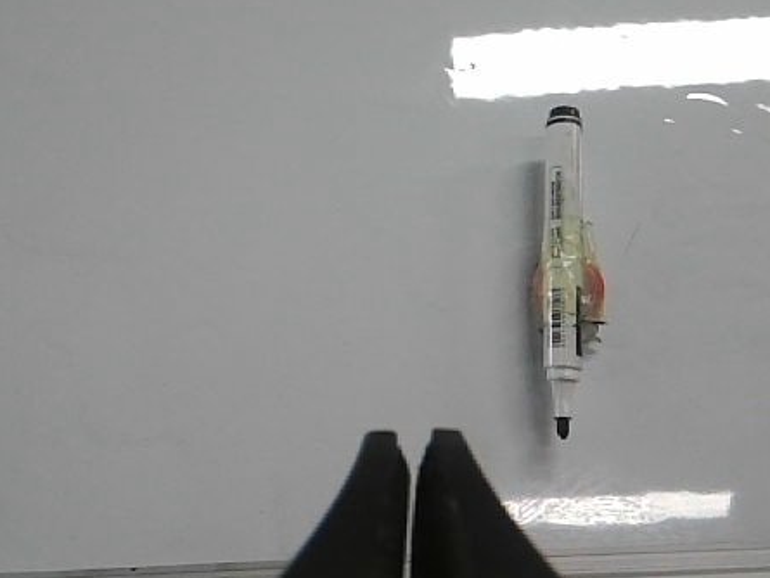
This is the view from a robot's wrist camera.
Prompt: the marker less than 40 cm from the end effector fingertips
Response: Yep.

